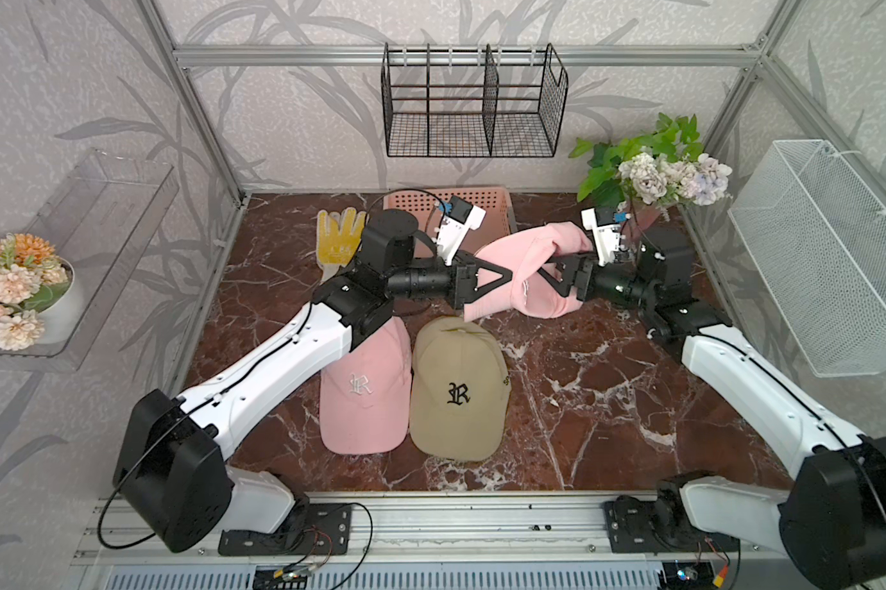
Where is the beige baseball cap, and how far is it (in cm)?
(460, 390), 83.1 cm
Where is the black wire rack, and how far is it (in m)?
(435, 102), 1.067 m
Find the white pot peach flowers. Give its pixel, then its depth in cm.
(20, 290), 51.8 cm
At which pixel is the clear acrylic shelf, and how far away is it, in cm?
(106, 218), 75.8 cm
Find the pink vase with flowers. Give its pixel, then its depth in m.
(657, 173), 0.852 m
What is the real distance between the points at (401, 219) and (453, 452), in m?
0.466
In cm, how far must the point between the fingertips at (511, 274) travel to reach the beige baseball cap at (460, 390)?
26.8
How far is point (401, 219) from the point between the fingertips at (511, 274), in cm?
19.5
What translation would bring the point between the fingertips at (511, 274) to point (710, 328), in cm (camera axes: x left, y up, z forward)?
-22.9, -5.7, -10.6
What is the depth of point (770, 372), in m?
0.510
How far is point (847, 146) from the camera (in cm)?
77.5
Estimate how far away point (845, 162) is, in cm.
74.9
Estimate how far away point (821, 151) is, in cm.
79.5
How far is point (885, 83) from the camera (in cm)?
72.6
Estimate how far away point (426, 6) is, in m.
0.906
